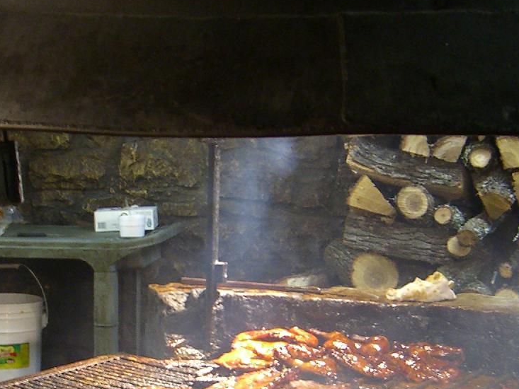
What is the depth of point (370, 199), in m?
6.980
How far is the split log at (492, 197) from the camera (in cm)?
664.8
